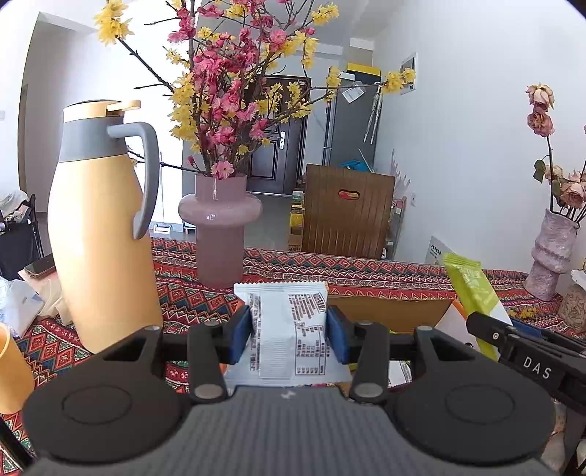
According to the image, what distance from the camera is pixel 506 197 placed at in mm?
864

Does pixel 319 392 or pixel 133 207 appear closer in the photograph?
pixel 319 392

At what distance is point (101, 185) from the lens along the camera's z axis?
231 millimetres

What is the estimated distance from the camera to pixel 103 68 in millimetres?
2085

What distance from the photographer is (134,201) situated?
0.27m

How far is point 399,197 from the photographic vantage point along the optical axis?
2115 millimetres

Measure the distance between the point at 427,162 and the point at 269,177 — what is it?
3394 millimetres

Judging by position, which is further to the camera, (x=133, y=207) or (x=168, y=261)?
(x=168, y=261)

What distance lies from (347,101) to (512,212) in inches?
93.24

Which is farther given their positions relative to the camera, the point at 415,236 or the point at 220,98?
the point at 415,236

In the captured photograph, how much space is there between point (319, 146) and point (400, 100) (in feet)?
7.42

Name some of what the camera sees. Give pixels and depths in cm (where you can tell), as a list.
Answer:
- patterned tablecloth (366, 271): 61.0 cm
- tall yellow thermos jug (99, 234): 23.8 cm
- white snack packet (289, 330): 12.4 cm
- cardboard snack box (388, 315): 38.4 cm
- yellow cup (11, 370)

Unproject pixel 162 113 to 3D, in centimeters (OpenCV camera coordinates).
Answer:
(-129.0, -132.6, 233.7)

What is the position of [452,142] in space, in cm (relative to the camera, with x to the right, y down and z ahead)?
(93.3, -58.0, 128.9)

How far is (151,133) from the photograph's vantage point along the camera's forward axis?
23.1 cm

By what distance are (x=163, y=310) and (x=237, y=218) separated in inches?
7.68

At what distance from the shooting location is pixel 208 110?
0.31 meters

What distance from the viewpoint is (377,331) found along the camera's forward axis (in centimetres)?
9.4
